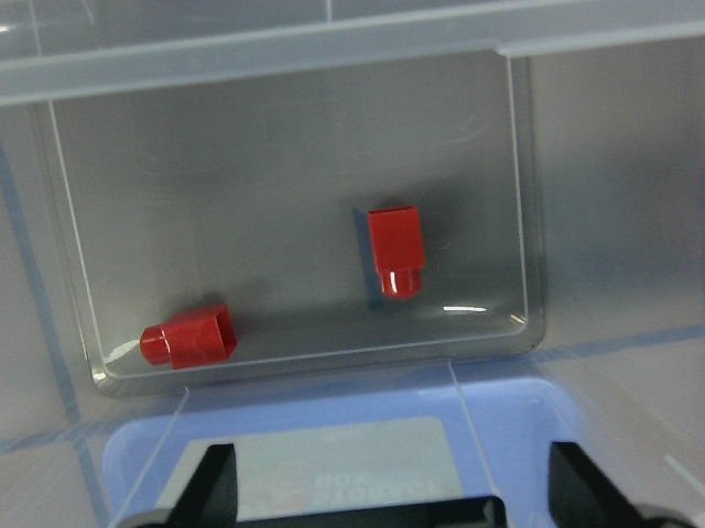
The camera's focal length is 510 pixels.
Pick the farther one: the point at (321, 242) or the point at (586, 509).
The point at (321, 242)
What distance separates the point at (39, 146) from the camera?
~13.2 inches
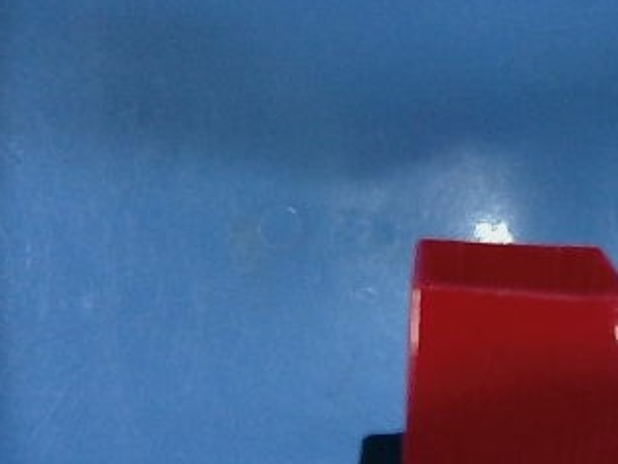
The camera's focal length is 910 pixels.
Pick the farther one: the point at (439, 332) or the point at (316, 200).
The point at (316, 200)
What distance separates the point at (297, 6) from the camera?
~12.4 inches
